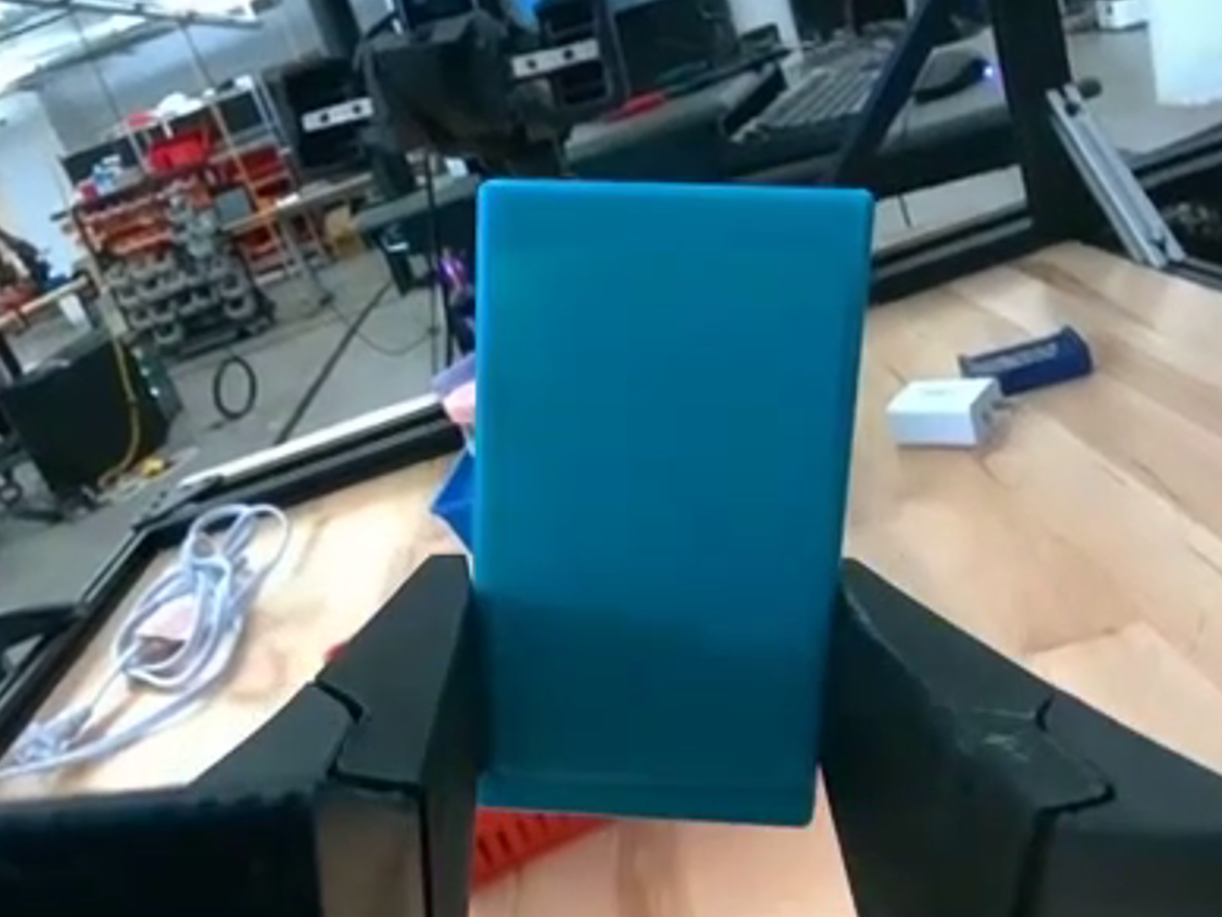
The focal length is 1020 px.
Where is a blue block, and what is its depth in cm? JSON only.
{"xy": [672, 294], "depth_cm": 8.8}
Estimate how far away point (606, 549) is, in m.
0.091
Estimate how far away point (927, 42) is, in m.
0.688
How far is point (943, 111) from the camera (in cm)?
94.9
